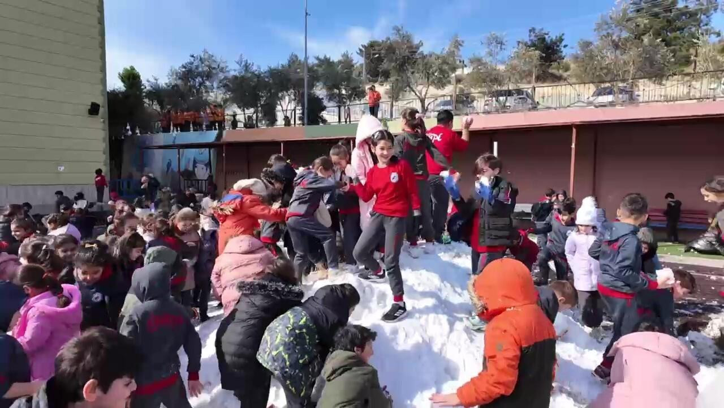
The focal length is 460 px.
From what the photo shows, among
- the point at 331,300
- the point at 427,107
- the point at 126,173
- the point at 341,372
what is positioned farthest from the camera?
the point at 126,173

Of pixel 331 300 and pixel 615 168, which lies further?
pixel 615 168

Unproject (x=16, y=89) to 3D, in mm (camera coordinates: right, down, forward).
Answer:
(-10714, -3548, 14305)

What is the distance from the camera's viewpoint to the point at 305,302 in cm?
307

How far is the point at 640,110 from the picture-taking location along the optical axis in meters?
14.0

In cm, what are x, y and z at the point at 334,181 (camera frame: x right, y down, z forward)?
(-30, -24, 498)

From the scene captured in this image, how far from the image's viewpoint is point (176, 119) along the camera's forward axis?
2678cm

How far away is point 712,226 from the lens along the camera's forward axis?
6.20m

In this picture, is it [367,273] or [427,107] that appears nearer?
[367,273]

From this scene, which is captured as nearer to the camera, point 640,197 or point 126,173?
point 640,197

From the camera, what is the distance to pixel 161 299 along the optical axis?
9.97 feet

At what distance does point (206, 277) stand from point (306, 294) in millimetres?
1528

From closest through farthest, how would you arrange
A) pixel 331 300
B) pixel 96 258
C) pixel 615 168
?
pixel 331 300 < pixel 96 258 < pixel 615 168

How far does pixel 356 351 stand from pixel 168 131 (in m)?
28.3

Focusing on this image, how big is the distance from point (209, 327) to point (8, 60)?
14065mm

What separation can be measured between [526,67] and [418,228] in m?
39.0

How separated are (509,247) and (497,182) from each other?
0.75 m

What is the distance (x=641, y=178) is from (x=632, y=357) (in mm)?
14951

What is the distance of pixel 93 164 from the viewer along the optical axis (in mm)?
16516

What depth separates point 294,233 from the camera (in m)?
4.99

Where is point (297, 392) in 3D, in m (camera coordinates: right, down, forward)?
(-0.40, 1.15, 2.82)

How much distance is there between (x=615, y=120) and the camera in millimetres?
14344

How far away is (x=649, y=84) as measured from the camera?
22.7 metres
